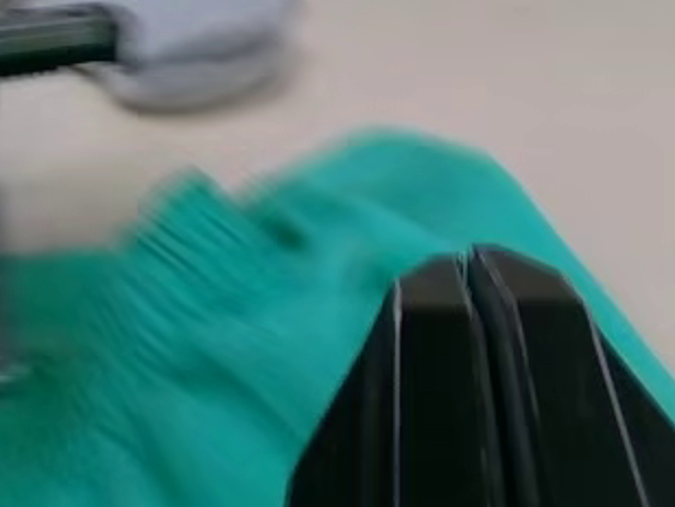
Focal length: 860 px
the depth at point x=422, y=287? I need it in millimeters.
about 80 mm

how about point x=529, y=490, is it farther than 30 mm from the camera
yes

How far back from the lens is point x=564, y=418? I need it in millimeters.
about 65 mm

